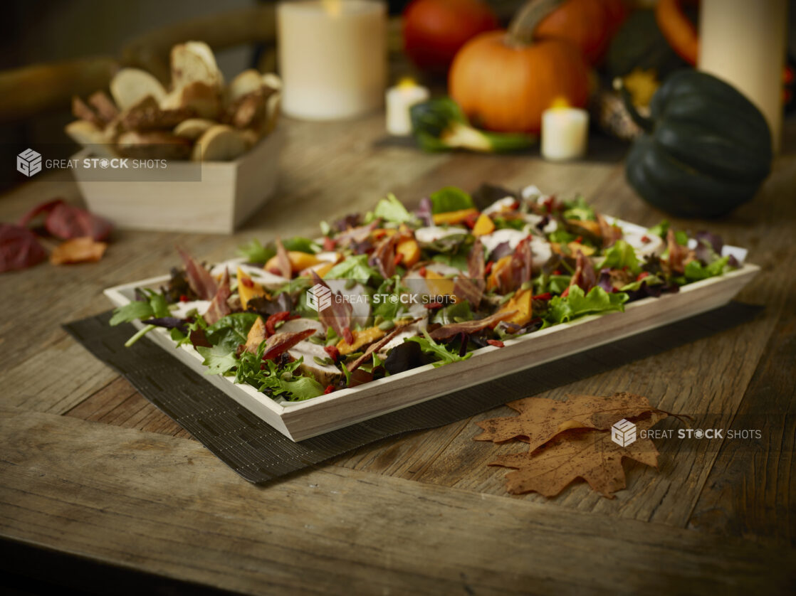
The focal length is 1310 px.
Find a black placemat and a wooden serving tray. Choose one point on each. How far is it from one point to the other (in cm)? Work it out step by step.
Black placemat: pixel (288, 454), depth: about 75.7 cm
Wooden serving tray: pixel (463, 370), depth: about 80.3 cm
Offset across the image: about 11.3 cm
Depth offset = 80.3 - 75.7 = 4.6 cm
Straight-line distance = sqrt(offset across the image^2 + depth offset^2) = sqrt(11.3^2 + 4.6^2) = 12.2 cm
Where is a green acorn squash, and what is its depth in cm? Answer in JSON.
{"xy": [698, 148], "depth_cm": 106.9}
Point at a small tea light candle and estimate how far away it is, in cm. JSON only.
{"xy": [564, 132], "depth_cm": 129.5}
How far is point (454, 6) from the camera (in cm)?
155.7
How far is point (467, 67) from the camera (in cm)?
136.2
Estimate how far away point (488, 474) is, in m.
0.745
